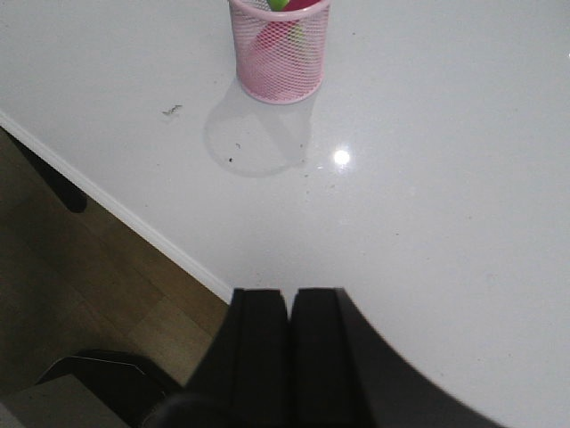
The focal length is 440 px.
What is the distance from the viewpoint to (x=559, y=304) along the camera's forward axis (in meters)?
0.314

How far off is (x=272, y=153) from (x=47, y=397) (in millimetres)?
642

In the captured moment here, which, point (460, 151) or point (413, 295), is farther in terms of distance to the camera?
point (460, 151)

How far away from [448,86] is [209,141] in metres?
0.223

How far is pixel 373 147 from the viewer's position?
1.228ft

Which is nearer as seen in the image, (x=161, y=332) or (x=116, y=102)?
(x=116, y=102)

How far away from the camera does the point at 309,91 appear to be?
393 mm

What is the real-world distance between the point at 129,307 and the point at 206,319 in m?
0.195

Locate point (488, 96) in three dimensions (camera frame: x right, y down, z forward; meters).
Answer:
(0.186, -0.097, 0.400)

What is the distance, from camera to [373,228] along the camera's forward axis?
1.116ft

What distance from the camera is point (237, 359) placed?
8.6 centimetres

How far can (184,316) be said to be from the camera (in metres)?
1.088

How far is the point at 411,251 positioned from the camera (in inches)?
13.07

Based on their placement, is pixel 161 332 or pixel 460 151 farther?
pixel 161 332

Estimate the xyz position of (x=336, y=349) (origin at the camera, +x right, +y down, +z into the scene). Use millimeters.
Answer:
(11, 30, 91)

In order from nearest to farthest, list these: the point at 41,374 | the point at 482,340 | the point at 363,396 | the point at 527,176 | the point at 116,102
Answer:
the point at 363,396
the point at 482,340
the point at 527,176
the point at 116,102
the point at 41,374

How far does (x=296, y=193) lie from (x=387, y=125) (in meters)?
0.106

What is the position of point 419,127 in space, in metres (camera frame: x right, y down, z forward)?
(0.119, -0.067, 0.384)

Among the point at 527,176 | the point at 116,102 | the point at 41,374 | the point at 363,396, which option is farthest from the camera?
the point at 41,374

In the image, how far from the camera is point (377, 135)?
38.0 cm

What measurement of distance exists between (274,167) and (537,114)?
0.238m

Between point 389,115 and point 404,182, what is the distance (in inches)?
2.68

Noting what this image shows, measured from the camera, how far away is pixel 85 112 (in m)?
0.388
